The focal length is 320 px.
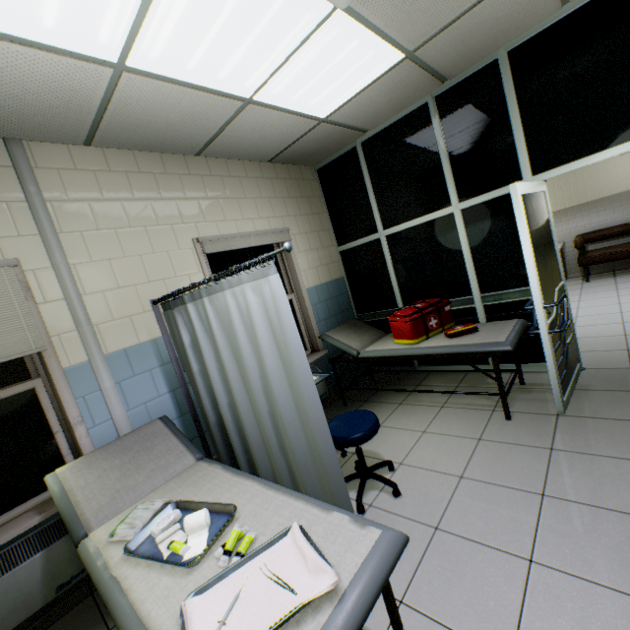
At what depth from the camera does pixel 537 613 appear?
141 cm

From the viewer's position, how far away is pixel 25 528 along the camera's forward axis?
6.64 ft

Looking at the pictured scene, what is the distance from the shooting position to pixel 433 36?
2.55 m

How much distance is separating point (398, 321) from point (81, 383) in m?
2.90

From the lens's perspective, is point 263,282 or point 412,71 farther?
point 412,71

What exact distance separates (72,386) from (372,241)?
3.72m

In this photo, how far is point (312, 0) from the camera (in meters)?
1.87

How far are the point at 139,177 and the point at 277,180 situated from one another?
5.74 ft

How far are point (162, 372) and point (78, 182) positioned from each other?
5.61ft

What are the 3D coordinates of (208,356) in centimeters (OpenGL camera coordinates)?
(-76, -30, -224)

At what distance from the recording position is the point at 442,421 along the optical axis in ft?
10.2

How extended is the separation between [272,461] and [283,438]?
0.26 metres

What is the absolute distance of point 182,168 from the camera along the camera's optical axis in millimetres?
3225

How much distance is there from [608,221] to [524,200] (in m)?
6.16

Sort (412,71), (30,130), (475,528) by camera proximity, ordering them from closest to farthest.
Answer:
(475,528) → (30,130) → (412,71)

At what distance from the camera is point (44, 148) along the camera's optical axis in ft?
7.98

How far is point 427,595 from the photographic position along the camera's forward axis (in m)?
1.62

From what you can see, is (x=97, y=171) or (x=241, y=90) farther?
(x=97, y=171)

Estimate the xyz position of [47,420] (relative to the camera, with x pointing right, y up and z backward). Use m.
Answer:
(-1.98, -0.78, -2.34)

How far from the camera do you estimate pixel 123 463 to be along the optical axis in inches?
84.6

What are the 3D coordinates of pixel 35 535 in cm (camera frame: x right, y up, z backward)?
(-186, -147, -210)

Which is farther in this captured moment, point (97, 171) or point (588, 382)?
point (588, 382)

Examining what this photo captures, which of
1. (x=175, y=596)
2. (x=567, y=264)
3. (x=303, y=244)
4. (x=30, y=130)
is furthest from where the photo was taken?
(x=567, y=264)
